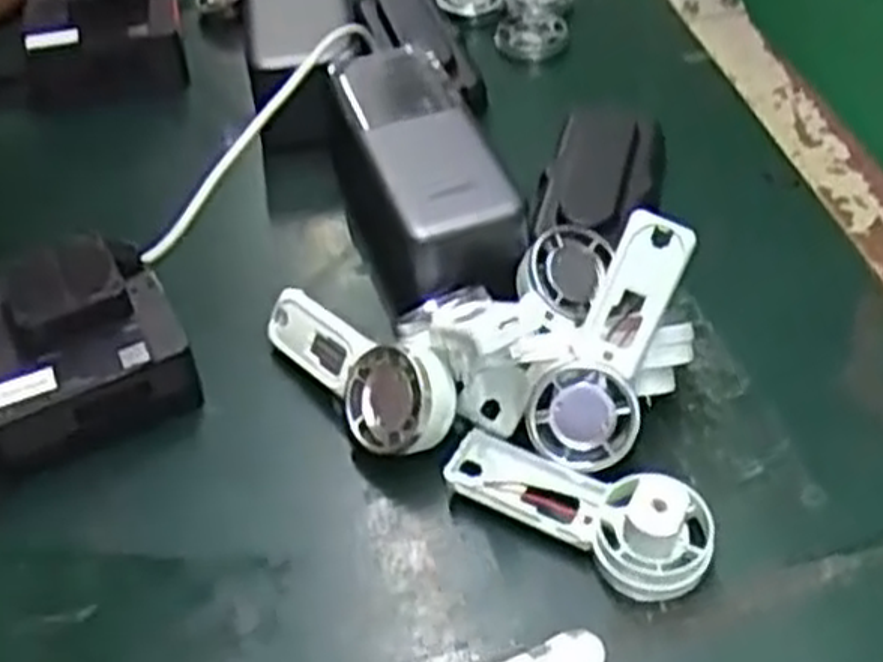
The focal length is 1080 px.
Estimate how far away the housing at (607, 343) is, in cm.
38.5
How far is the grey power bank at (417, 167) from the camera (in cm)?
47.3
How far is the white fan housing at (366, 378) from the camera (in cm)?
41.5
